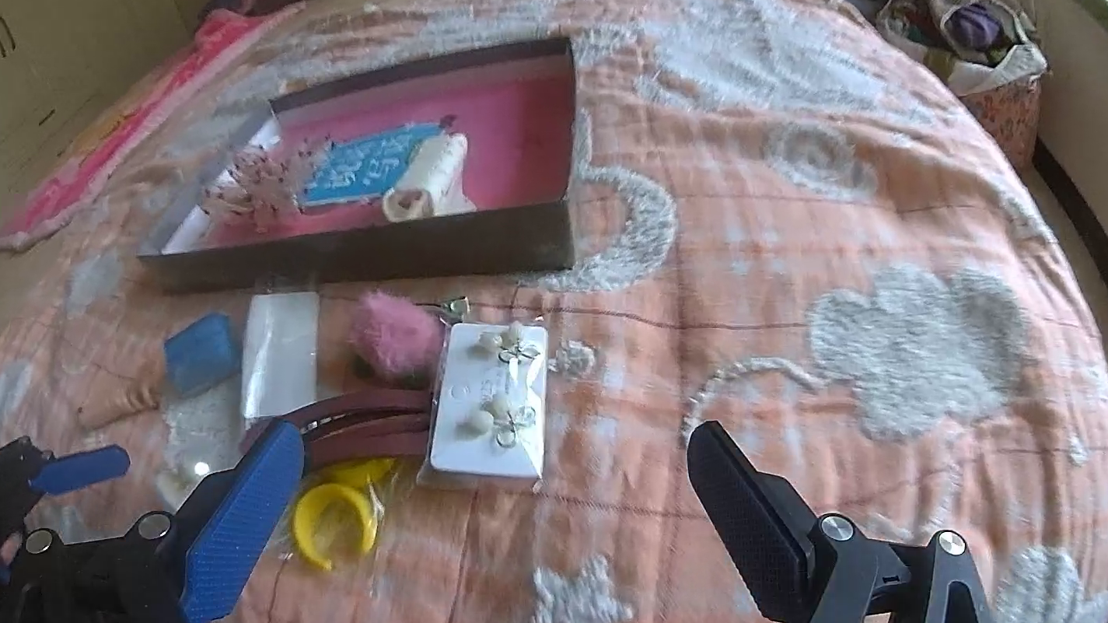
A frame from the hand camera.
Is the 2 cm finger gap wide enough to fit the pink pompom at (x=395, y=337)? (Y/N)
N.

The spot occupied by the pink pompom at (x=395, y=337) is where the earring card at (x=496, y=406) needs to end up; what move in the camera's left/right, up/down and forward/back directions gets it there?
Left by 4.1 cm, up by 2.3 cm and forward by 1.9 cm.

